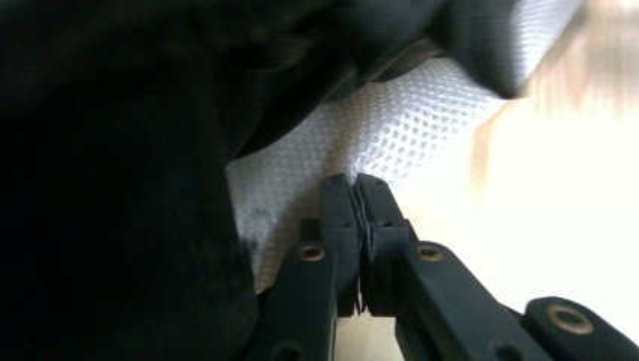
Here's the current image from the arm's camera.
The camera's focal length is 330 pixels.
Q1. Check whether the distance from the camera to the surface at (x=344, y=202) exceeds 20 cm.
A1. No

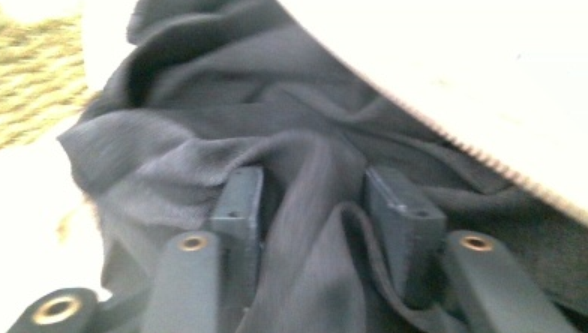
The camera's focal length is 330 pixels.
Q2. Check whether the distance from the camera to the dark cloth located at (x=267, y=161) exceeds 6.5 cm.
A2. Yes

